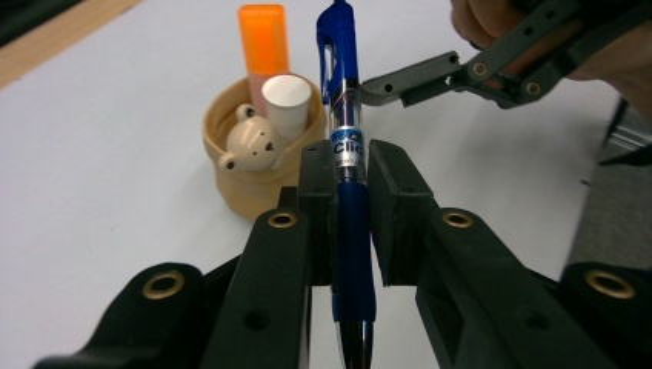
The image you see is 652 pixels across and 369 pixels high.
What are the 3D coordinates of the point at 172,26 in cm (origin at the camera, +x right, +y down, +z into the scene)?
(-17.1, -17.7, 37.1)

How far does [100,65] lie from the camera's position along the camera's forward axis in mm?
342

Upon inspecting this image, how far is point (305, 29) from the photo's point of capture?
0.363 metres

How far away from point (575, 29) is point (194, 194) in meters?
0.253

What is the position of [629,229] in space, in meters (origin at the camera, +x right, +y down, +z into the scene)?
(0.803, 0.118, 0.875)

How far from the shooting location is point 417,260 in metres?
0.080

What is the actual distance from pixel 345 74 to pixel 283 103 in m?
0.070

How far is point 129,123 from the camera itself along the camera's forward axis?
302 millimetres

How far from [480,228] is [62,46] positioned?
48.4 cm

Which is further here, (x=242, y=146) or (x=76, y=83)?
(x=76, y=83)

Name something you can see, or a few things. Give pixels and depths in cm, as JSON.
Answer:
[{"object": "blue pen", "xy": [346, 145], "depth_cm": 10.0}, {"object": "orange-capped marker", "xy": [263, 42], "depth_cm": 18.8}, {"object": "white-capped stick", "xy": [286, 105], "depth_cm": 17.7}, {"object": "holder", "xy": [254, 188], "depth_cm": 20.3}]

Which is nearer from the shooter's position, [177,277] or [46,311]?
[177,277]

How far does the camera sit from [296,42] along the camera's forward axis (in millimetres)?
352

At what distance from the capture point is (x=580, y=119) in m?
0.291

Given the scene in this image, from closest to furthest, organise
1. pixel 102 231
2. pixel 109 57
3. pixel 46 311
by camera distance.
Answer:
pixel 46 311
pixel 102 231
pixel 109 57

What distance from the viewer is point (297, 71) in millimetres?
331

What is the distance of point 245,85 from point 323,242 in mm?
168

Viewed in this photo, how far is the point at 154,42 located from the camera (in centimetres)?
35.9
